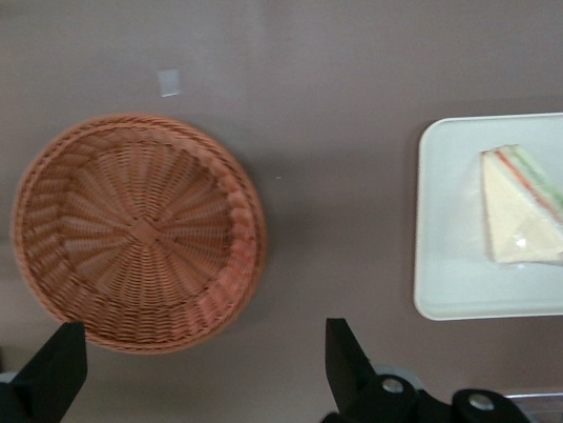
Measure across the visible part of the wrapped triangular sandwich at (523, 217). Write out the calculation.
Physical span ≈ 14.5 cm
Opposite edges: (523, 148), (523, 262)
Span in the image = 262 - 148 = 114 px
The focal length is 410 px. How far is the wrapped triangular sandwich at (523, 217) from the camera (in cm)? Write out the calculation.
Depth = focal length · physical span / span in the image = 410 · 14.5 / 114 = 52.1 cm
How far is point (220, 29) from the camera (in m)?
0.481
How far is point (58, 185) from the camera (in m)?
0.491
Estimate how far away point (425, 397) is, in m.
0.103
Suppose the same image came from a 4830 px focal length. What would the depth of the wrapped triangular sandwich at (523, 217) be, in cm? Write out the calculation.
Depth = focal length · physical span / span in the image = 4830 · 14.5 / 114 = 614.3 cm
